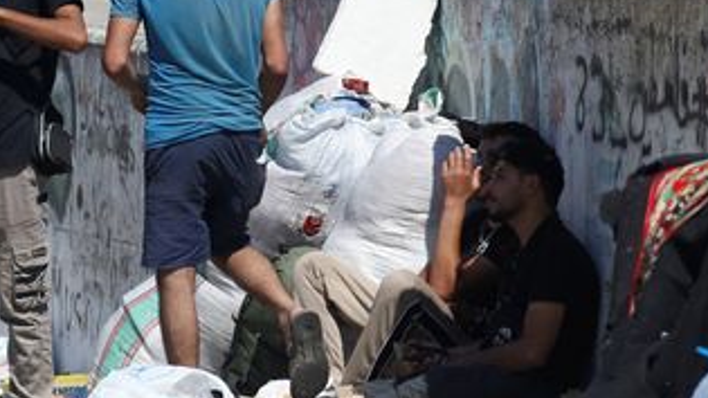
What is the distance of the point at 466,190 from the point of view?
62.9ft

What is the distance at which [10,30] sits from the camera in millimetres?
18093

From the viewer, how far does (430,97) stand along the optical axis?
822 inches

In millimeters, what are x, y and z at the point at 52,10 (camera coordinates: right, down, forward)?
(-841, -527, 18282)

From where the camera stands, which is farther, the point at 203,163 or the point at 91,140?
the point at 91,140

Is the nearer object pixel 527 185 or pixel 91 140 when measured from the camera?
pixel 527 185

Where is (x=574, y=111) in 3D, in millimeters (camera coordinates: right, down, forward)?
(645, -257, 19186)

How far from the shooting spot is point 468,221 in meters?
19.4

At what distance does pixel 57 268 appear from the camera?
24485 mm

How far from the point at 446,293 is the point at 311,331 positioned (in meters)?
0.45

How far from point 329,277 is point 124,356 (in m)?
1.76

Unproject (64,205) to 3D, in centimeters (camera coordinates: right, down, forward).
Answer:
(-108, 3, 2436)

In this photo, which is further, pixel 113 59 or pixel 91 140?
pixel 91 140

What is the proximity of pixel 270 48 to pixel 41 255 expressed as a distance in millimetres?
978

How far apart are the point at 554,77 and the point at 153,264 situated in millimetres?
1488

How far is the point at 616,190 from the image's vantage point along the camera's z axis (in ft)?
59.0

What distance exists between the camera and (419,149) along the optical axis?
1971 cm

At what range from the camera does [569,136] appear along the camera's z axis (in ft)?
63.0

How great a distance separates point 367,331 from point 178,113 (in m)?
0.84

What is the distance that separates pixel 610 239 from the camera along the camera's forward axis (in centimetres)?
1825

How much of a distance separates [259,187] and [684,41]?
5.08 ft
